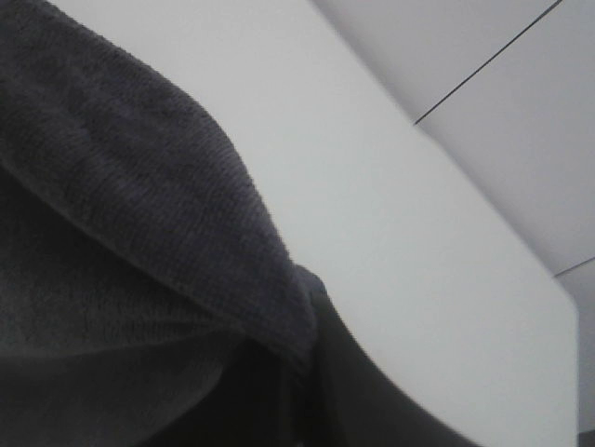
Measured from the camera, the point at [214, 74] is 55.1 centimetres away.
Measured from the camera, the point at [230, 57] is 59.5 centimetres away.
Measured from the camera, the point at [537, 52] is 72.0 centimetres away.
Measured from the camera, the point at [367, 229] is 58.6 centimetres away.
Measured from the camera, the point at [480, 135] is 81.6 centimetres away.
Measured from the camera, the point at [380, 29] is 79.9 centimetres away.
